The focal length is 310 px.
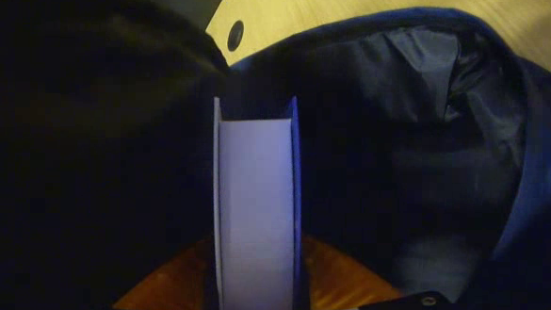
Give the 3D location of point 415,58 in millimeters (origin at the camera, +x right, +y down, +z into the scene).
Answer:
(91, -65, 168)

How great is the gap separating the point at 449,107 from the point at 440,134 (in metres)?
0.018

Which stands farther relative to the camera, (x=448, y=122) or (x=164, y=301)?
(x=448, y=122)

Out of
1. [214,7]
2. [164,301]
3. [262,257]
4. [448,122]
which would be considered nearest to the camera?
[164,301]

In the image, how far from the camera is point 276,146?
0.417 feet

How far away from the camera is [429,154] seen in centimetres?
16.4

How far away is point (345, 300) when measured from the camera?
3.64 inches

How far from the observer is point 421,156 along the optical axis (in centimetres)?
16.8

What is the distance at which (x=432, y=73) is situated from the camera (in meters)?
0.160

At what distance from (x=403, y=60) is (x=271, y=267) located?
15.8 cm

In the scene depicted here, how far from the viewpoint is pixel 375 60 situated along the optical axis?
19.1 cm

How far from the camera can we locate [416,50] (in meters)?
0.167

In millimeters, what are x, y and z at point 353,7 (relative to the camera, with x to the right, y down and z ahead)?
(78, -153, 245)

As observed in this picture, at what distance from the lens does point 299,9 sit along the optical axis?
12.38 inches

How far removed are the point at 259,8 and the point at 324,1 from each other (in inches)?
5.80

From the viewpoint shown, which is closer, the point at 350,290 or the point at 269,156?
the point at 350,290

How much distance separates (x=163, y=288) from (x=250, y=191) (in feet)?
0.187

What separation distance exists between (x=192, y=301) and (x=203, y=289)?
0.035 feet

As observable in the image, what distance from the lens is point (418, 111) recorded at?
0.560ft

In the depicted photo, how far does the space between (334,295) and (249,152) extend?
7.4 centimetres

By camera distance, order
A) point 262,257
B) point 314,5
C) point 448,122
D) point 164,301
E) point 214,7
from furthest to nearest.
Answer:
1. point 214,7
2. point 314,5
3. point 448,122
4. point 262,257
5. point 164,301

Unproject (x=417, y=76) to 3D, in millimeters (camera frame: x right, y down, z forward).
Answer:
(90, -51, 168)

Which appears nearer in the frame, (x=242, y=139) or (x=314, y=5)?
(x=242, y=139)
